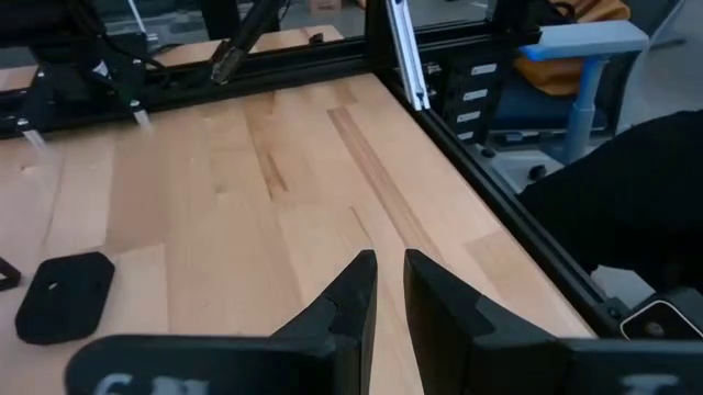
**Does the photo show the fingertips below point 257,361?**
no

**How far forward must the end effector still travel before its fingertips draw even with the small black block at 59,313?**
9.8 centimeters

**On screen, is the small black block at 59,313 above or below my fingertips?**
below

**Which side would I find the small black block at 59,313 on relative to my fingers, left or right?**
left

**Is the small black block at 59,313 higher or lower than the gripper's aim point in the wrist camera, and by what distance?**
down by 9.5 centimeters

